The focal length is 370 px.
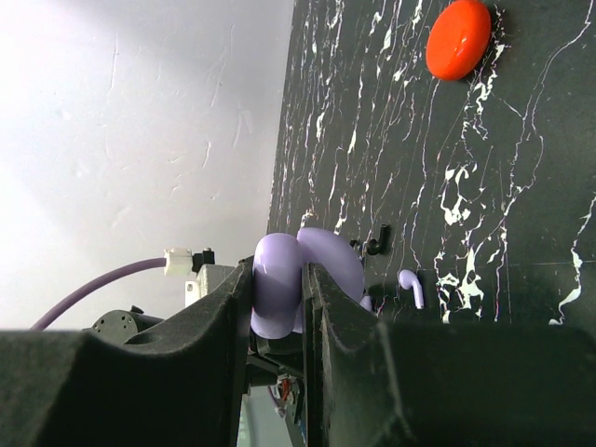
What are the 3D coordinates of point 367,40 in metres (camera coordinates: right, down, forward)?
(0.074, -0.202, 0.394)

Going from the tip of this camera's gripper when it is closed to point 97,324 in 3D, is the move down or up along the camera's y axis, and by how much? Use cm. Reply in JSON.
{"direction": "down", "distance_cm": 6.2}

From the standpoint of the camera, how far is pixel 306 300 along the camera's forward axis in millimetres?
122

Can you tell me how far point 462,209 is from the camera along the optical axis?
245mm

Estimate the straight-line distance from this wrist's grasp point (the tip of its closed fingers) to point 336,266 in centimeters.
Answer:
2.6

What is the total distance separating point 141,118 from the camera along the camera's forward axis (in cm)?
72.0

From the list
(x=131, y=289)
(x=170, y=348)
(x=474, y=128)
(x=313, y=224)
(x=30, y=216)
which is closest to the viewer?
(x=170, y=348)

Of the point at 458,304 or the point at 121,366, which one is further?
the point at 458,304

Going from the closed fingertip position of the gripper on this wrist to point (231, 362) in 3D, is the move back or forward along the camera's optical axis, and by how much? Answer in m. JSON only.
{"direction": "back", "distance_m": 0.059}

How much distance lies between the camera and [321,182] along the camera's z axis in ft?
1.664

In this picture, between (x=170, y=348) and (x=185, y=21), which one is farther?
(x=185, y=21)

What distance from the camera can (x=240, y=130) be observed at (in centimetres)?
77.6

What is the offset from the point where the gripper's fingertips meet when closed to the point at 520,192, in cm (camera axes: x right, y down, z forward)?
(13.2, -3.6, 5.3)

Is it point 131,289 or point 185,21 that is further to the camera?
point 131,289

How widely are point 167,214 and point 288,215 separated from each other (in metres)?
0.296

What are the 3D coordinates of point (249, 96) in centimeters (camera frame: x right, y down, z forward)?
(-10.3, -27.1, 75.8)

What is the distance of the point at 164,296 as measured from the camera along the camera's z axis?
850 millimetres

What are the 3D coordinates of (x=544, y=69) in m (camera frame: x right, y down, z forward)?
(0.130, -0.084, 0.192)

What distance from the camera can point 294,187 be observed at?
0.634m

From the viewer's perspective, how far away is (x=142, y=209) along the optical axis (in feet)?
2.553

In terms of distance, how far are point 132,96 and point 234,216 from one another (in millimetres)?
316

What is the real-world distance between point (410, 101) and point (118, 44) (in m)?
0.605

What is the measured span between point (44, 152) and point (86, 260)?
9.20 inches

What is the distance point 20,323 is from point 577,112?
3.267 ft

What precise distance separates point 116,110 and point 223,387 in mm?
756

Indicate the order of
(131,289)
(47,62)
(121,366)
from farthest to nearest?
(131,289), (47,62), (121,366)

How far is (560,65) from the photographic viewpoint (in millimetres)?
184
